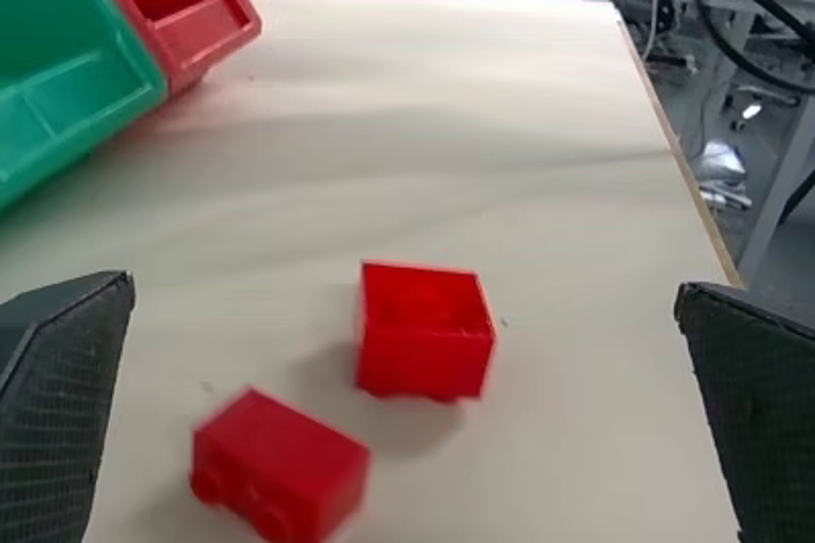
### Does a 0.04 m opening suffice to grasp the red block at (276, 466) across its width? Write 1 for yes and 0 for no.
1

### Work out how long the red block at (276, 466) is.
Roughly 0.035 m.

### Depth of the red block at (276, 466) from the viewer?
Roughly 0.156 m.

